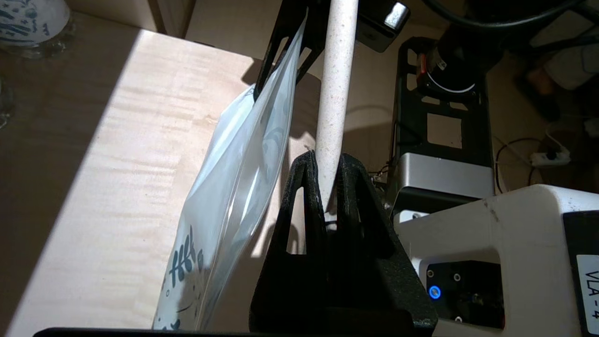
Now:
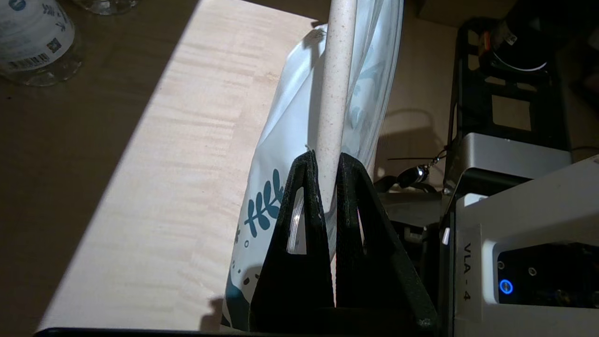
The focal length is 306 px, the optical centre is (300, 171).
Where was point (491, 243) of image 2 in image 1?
[418, 260]
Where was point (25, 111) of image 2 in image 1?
out of view
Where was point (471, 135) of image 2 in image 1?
[407, 155]
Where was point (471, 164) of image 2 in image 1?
[406, 182]
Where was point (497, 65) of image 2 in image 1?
[431, 86]
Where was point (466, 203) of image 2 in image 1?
[401, 219]
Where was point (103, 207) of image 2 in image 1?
[43, 263]
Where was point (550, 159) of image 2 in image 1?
[475, 175]
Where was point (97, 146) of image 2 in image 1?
[33, 200]
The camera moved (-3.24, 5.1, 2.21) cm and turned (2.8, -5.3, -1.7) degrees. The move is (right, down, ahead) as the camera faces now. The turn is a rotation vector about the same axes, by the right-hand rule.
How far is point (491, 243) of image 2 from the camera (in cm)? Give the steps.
Same point in image 1: (418, 260)
Lens distortion: small
Without the rotation = (418, 260) rotated by (-2.8, 5.3, 1.7) degrees = (451, 285)
Shift in y = 285 - 243 = 42 px
Pixels from centre = 285 - 171 = 114 px
Depth = (focal length × move down - pixels from centre × move ahead) / shift = (306 × 5.1 - 114 × 2.21) / 42 = (1560.6 - 251.94) / 42 = 1308.66 / 42 = 31.2 cm
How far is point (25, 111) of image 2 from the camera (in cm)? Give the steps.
Same point in image 1: out of view, so can't triangulate
Estimated depth ≈ 24.8 cm
